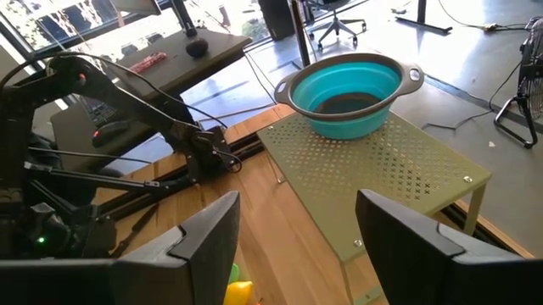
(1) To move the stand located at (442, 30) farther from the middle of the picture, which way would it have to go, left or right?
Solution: right
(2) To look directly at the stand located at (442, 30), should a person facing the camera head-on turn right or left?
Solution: left
